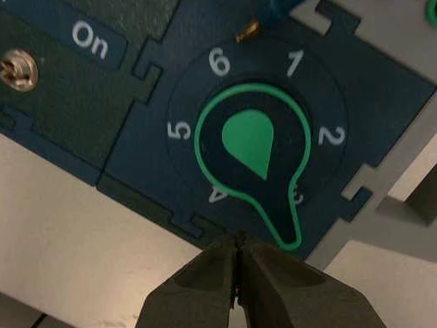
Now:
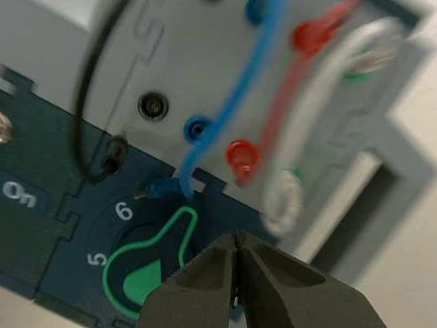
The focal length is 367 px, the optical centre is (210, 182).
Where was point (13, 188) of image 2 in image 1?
[84, 31]
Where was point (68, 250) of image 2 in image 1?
[144, 118]
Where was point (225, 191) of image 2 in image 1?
[359, 32]
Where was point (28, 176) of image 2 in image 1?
[103, 13]
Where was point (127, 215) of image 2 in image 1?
[223, 68]
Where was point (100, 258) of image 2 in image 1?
[182, 129]
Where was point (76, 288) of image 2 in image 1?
[150, 170]
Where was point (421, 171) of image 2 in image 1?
out of view
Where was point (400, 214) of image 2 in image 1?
out of view
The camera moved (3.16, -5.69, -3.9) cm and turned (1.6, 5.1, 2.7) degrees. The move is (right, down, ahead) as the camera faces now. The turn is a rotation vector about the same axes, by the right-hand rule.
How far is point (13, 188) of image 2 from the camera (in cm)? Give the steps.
Match in image 1: (84, 31)
Lens distortion: small
With the camera's turn undone = (84, 31) rotated by (-1.6, -5.1, -2.7) degrees = (41, 45)
Shift in y = 45 - 188 = -143 px
Pixels from centre = 45 - 182 = -137 px
Depth = (focal length · move down - pixels from centre · move ahead) / shift = (367 · (-5.69) - (-137) · (-3.9)) / (-143) = (-2088.23 - 534.3) / (-143) = -2622.53 / (-143) = 18.3 cm
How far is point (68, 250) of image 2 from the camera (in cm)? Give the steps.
Match in image 1: (144, 118)
Lens distortion: small
With the camera's turn undone = (144, 118) rotated by (-1.6, -5.1, -2.7) degrees = (107, 131)
Shift in y = 131 - 250 = -119 px
Pixels from centre = 131 - 182 = -51 px
Depth = (focal length · move down - pixels from centre · move ahead) / shift = (367 · (-5.69) - (-51) · (-3.9)) / (-119) = (-2088.23 - 198.9) / (-119) = -2287.13 / (-119) = 19.2 cm
